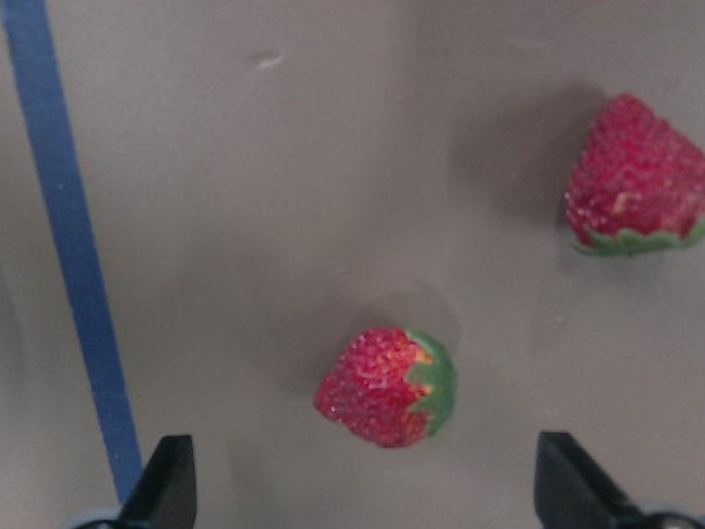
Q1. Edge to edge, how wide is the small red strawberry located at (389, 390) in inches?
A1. about 1.2 inches

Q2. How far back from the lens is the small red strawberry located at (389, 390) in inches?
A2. about 5.8 inches

